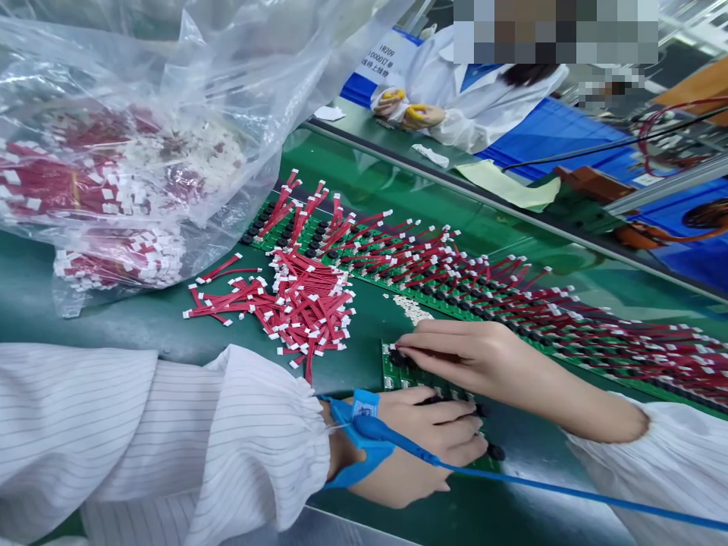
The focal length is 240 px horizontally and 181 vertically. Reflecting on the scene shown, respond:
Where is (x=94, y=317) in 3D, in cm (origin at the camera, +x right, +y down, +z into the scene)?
(-19.7, 4.7, 12.2)

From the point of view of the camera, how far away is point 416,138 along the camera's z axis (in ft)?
2.780

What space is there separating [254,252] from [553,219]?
795 millimetres

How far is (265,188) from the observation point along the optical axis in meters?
0.228

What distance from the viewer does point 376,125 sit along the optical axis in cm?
77.7

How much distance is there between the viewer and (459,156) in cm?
95.2

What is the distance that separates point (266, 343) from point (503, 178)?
90.2 centimetres

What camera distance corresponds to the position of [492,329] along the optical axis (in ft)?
0.677

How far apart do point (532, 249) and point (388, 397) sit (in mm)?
844

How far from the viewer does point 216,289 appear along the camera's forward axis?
0.184m

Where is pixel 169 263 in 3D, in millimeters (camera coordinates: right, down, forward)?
(-131, -9, 132)

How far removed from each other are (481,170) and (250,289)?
2.826 ft

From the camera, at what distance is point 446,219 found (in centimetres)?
114.3

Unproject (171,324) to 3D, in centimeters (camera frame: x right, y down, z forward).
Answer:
(-14.7, 5.6, 15.1)

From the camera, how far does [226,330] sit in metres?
0.174

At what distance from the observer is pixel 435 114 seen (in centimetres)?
78.7
